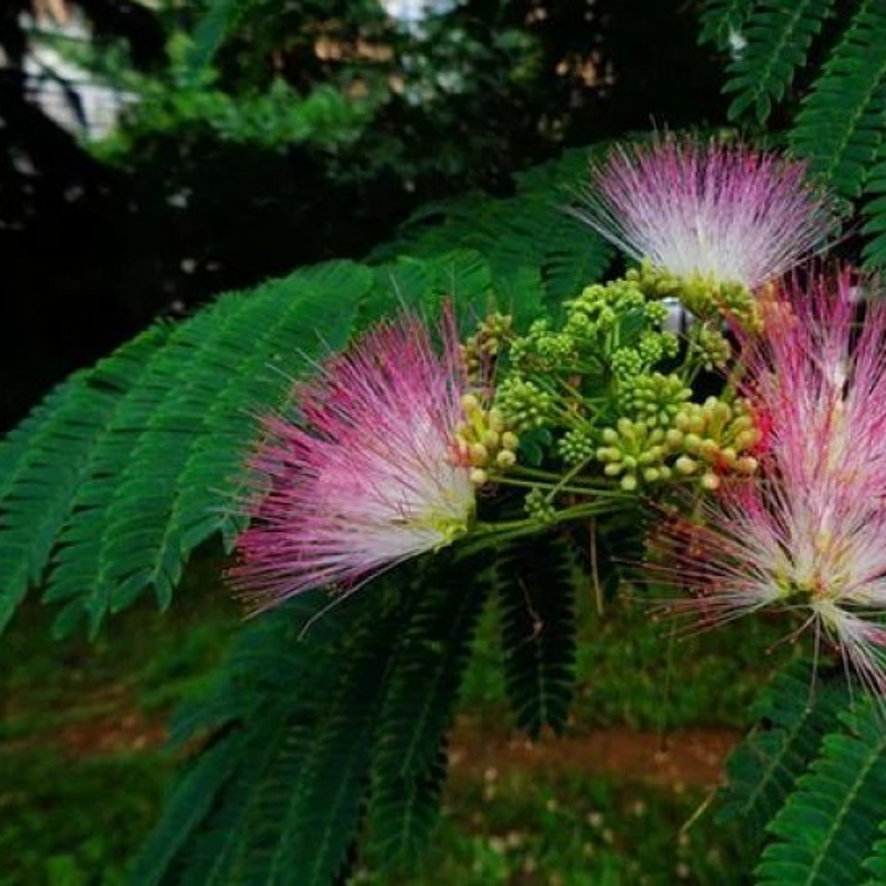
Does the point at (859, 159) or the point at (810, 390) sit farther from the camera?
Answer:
point at (859, 159)
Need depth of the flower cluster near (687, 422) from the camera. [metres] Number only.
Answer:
0.36
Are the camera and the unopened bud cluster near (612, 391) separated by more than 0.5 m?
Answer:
No
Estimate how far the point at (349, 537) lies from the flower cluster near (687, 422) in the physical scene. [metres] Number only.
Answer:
0.08
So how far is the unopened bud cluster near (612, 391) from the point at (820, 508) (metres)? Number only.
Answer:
0.05
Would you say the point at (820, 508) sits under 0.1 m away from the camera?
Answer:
No
